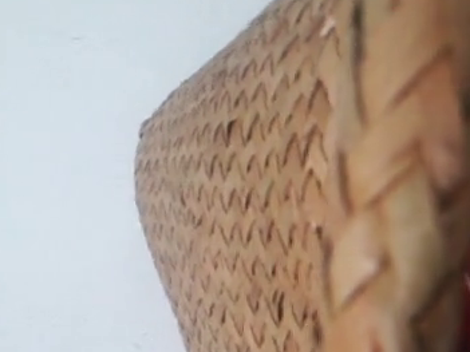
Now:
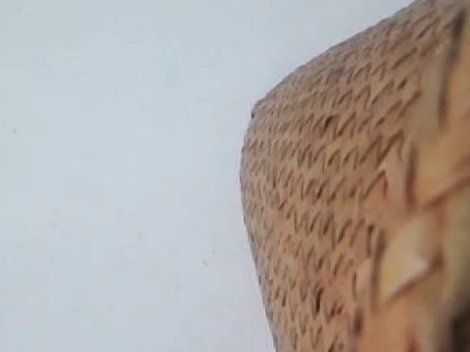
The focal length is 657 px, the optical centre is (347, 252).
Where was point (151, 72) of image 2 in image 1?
[43, 160]
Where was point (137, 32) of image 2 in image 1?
[23, 121]
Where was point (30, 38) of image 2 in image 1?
out of view
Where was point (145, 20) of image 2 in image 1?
[30, 108]
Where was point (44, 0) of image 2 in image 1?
out of view
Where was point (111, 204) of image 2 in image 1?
[15, 301]
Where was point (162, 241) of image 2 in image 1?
[74, 332]
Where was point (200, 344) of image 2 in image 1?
out of view
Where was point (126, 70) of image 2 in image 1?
[16, 161]
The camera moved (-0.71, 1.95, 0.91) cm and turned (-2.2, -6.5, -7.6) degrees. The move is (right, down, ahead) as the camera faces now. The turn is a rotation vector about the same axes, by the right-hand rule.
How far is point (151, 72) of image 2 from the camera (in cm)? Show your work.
Match in image 1: (43, 160)
Lens distortion: small
With the camera's turn undone = (43, 160) rotated by (2.2, 6.5, 7.6) degrees = (143, 105)
Parallax in y = 105 - 72 = 33 px
Pixels from centre = 105 - 252 = -147 px
Depth = (focal length × move down - pixels from centre × move ahead) / parallax = (657 × 1.95 - (-147) × 0.91) / 33 = (1281.15 - (-133.77)) / 33 = 1414.92 / 33 = 42.9 cm
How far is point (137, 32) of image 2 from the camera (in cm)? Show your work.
Match in image 1: (23, 121)
Lens distortion: small
With the camera's turn undone = (23, 121) rotated by (2.2, 6.5, 7.6) degrees = (129, 66)
Parallax in y = 66 - 32 = 34 px
Pixels from centre = 66 - 252 = -186 px
Depth = (focal length × move down - pixels from centre × move ahead) / parallax = (657 × 1.95 - (-186) × 0.91) / 34 = (1281.15 - (-169.26)) / 34 = 1450.41 / 34 = 42.7 cm
